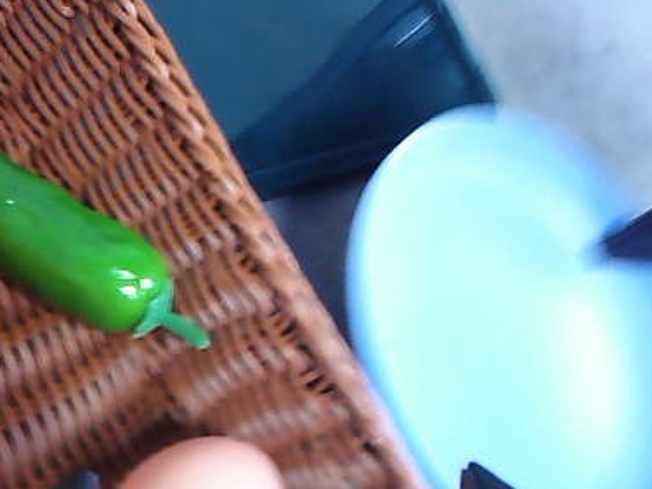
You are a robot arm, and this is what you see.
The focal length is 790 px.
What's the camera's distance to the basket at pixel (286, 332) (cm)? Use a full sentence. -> The basket at pixel (286, 332) has a depth from the camera of 24.5cm.
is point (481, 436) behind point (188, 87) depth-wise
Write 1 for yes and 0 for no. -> 1
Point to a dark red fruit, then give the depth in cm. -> I can't spot any dark red fruit.
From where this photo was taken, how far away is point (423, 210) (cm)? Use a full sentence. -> Point (423, 210) is at a depth of 37.6cm.
